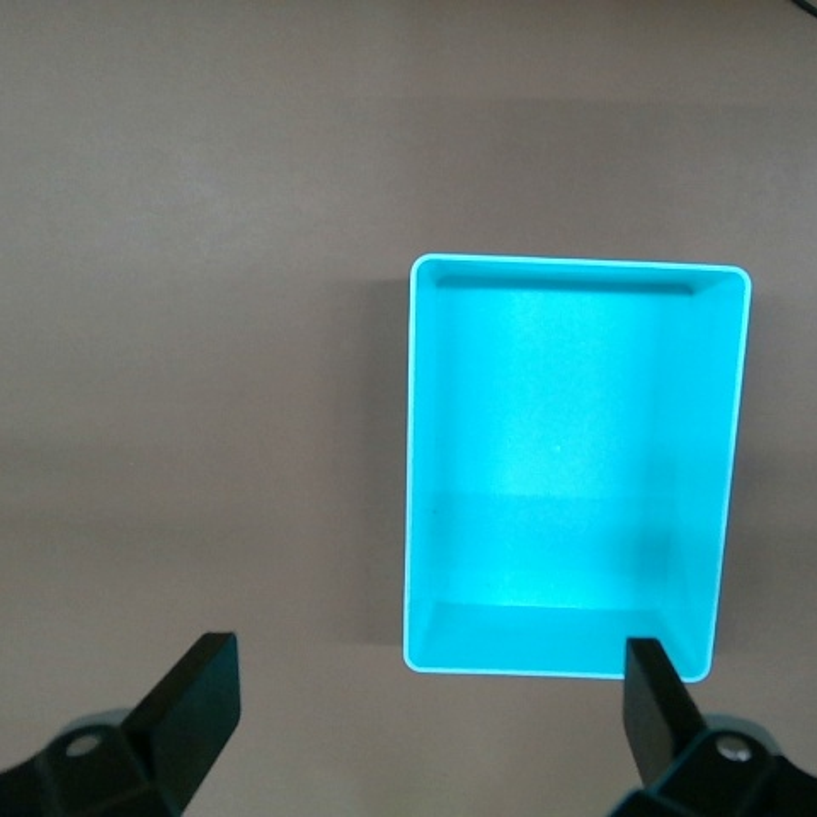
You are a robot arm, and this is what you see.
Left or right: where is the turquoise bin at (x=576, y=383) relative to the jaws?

Right

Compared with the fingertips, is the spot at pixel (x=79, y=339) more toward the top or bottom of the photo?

Top

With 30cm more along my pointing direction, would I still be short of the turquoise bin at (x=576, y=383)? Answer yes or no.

Yes

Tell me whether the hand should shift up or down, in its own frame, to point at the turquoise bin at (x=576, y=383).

Up

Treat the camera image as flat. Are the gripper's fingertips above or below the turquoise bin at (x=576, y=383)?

Below

